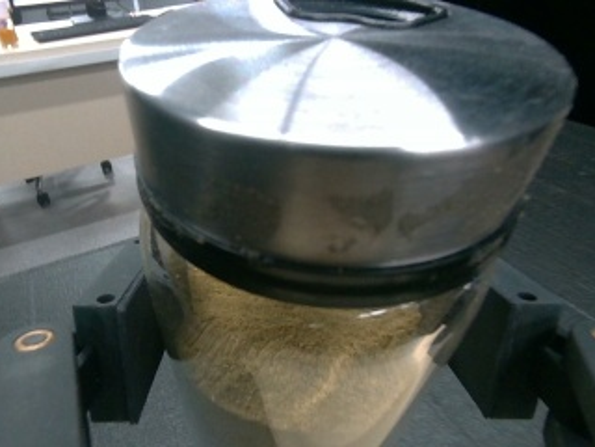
the spot at <45, 375> depth from viewpoint (centimeters) = 5.8
depth at the spot at <52, 140> (centimeters) = 122.8
the spot at <51, 291> depth (centimeters) = 29.6
more remote of the spot at <491, 360> and the spot at <47, 272> = spot at <47, 272>
the spot at <43, 103> distance to camera (centimeters) = 116.2
measured depth of the spot at <132, 334> (centimeters) = 7.3
true distance the spot at <491, 360> to the spot at <132, 334> (centimeters) = 6.9
the spot at <43, 103> distance from the spot at <51, 291> (centimeters) = 112.4
